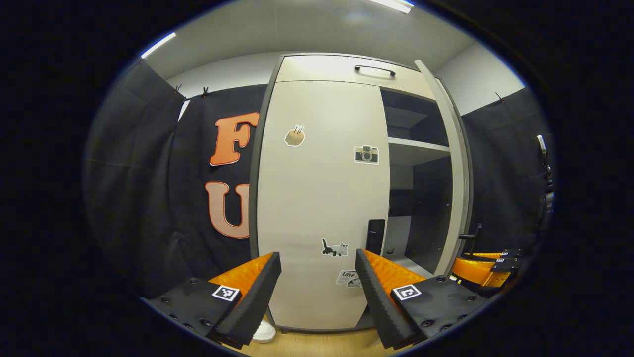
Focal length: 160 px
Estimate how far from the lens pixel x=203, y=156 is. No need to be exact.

roughly 72 cm

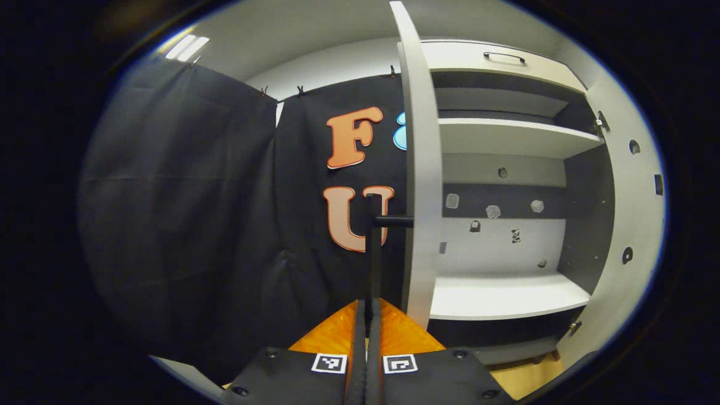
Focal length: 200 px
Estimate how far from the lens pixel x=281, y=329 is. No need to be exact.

roughly 78 cm

